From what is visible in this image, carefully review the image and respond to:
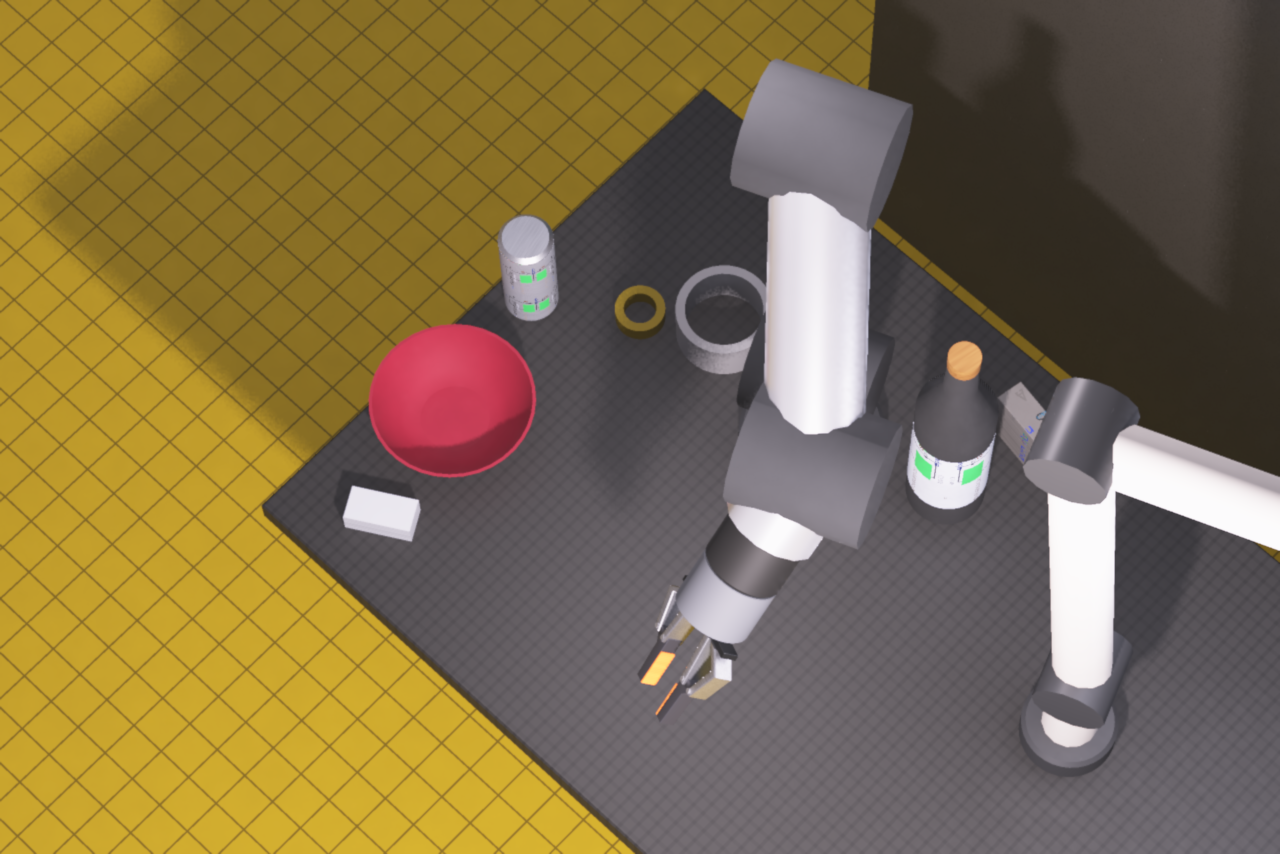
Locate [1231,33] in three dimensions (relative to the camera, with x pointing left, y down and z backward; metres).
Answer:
(-0.551, -0.366, -3.490)

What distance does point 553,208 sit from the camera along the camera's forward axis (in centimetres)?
445.5

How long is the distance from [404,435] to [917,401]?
0.515 m

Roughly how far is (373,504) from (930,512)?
52.8cm

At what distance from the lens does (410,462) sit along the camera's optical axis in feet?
11.695

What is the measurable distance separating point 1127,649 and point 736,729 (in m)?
0.389

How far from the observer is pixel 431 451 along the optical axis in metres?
3.601

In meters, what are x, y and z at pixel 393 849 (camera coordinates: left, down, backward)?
(0.272, 0.467, -4.142)

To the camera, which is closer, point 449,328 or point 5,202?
point 449,328

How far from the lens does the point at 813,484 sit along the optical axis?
299.5 centimetres

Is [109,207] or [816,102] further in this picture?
[109,207]

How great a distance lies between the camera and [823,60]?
4.528 meters

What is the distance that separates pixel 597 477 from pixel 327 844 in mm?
755

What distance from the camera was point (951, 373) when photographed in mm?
3315

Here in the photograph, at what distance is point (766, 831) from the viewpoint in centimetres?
344.9

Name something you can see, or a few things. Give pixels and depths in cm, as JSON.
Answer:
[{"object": "bottle", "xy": [952, 440], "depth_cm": 339.1}, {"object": "box", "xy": [381, 513], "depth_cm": 355.3}]

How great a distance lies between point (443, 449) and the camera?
360.3 centimetres

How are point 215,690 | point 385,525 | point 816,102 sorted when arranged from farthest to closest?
1. point 215,690
2. point 385,525
3. point 816,102
